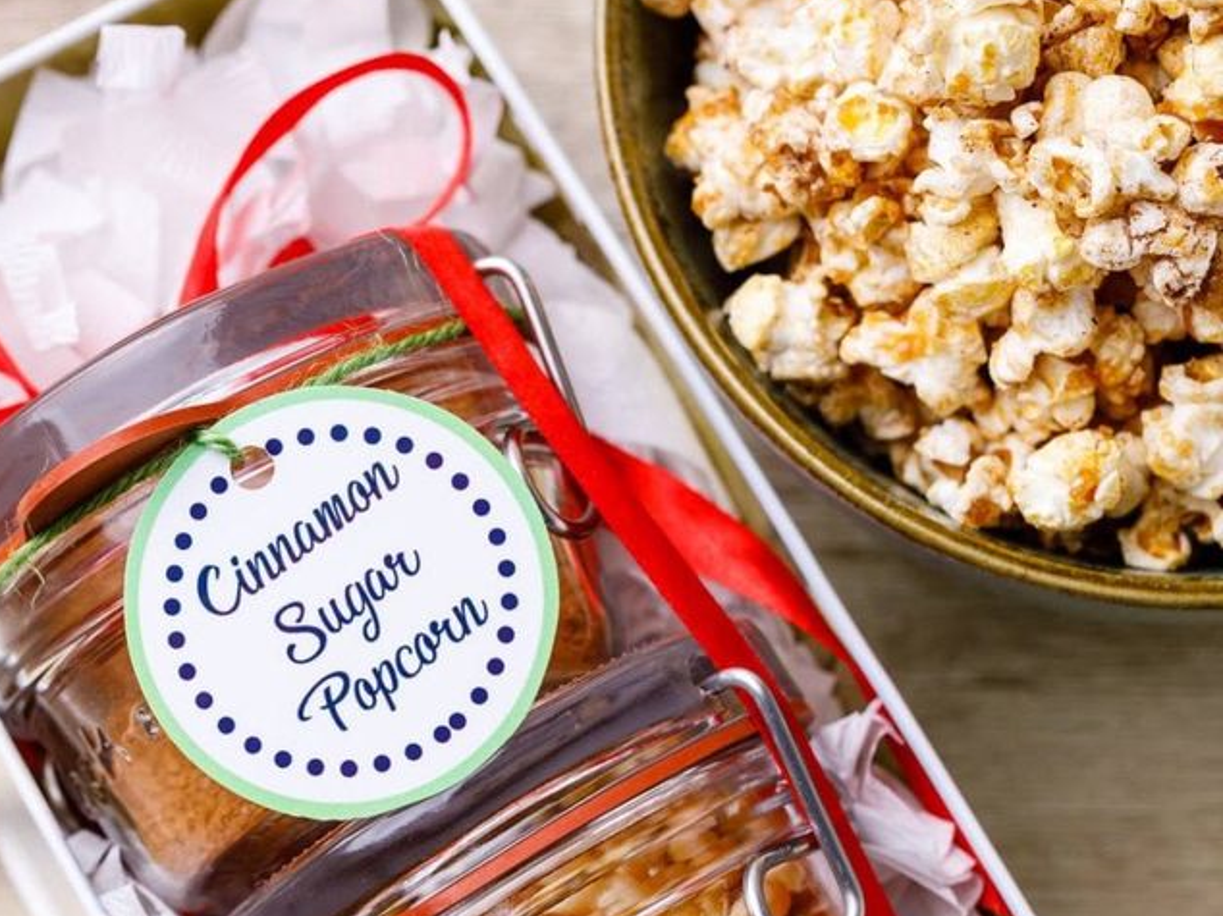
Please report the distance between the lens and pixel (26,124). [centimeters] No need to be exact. approx. 47 cm
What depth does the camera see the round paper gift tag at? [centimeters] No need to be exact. approx. 42 cm
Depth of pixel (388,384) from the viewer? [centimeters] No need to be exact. approx. 42 cm
